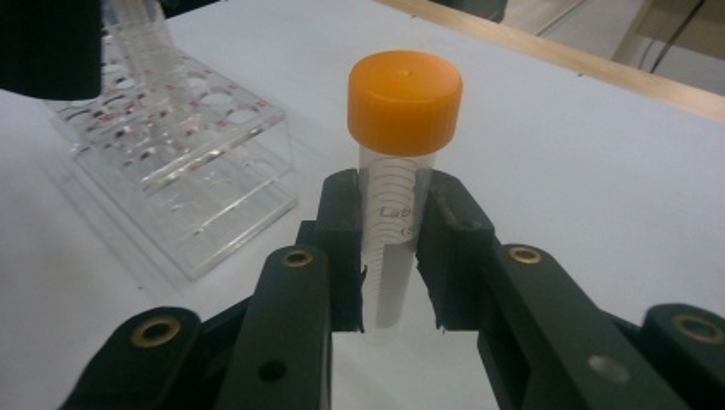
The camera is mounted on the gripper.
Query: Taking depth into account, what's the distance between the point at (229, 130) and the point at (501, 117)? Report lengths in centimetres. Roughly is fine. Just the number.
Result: 23
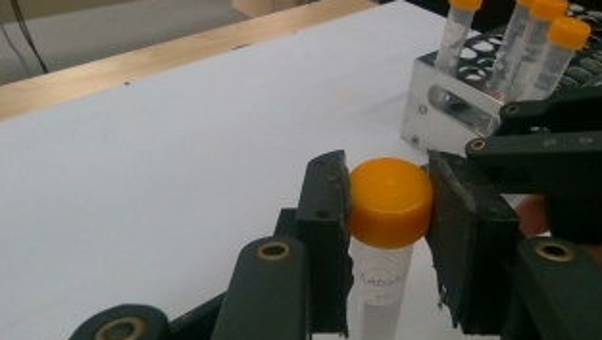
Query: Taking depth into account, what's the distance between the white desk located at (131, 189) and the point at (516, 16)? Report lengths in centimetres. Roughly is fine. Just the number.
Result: 30
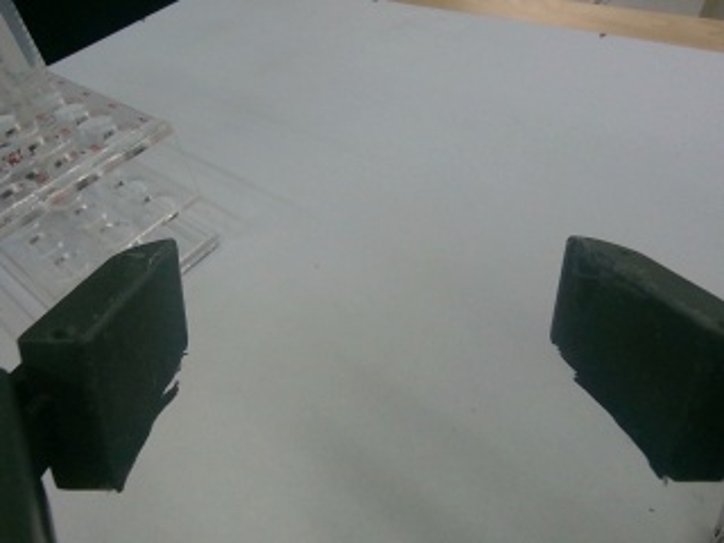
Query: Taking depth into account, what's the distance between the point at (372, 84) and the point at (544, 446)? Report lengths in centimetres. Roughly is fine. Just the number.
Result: 27
